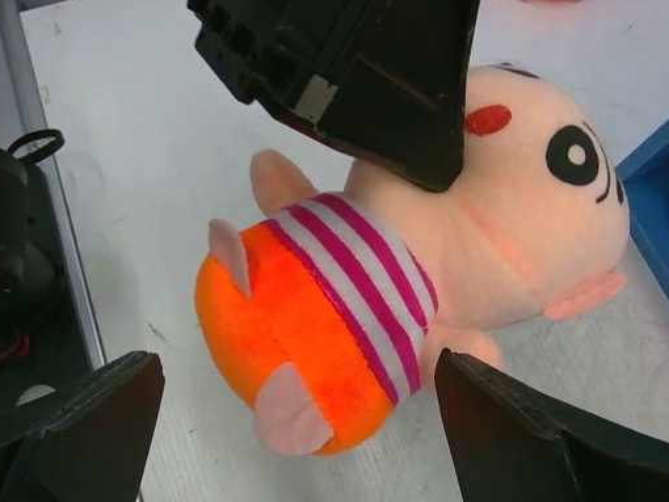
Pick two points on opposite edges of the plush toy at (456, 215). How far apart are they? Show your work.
Actual size ≈ 15.1 cm
Edge pixels: (209, 353), (597, 138)
Size in the image = √((597 − 209)² + (353 − 138)²) = 444 px
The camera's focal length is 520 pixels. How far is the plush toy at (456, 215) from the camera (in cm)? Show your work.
Depth = focal length × actual size / size in the image = 520 × 15.1 / 444 = 17.7 cm
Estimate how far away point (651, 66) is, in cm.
44.6
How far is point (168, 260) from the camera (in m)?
0.38
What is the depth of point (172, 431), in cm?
34.1
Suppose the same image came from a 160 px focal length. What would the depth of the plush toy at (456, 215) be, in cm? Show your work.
Depth = focal length × actual size / size in the image = 160 × 15.1 / 444 = 5.4 cm
